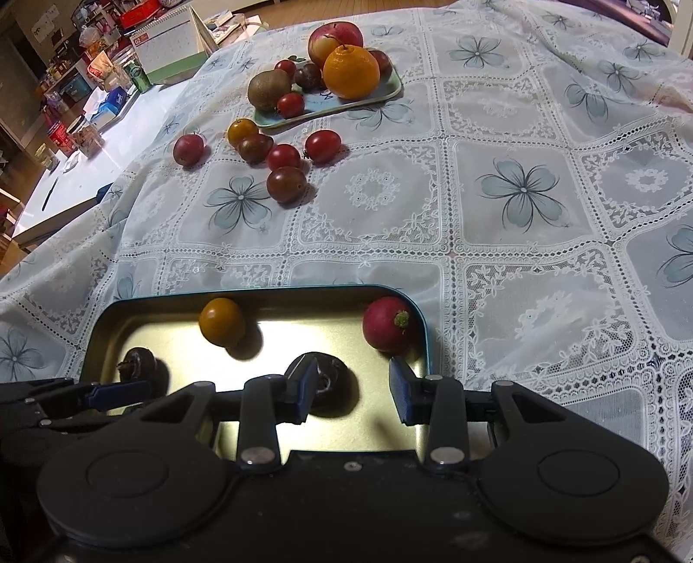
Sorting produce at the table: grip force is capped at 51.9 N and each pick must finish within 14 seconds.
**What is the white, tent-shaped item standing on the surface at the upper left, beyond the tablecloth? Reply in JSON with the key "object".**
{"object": "desk calendar"}

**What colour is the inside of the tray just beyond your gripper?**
Gold

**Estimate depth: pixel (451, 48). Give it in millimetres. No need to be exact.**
352 millimetres

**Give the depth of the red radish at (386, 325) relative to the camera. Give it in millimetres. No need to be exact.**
204 millimetres

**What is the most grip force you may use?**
51.9 N

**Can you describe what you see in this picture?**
A black gripper is over a shallow tray holding a few small round items, on a table with a flowered lace-patterned cloth, with small tomatoes and a plate of fruit further back.

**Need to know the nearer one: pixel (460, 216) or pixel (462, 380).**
pixel (462, 380)

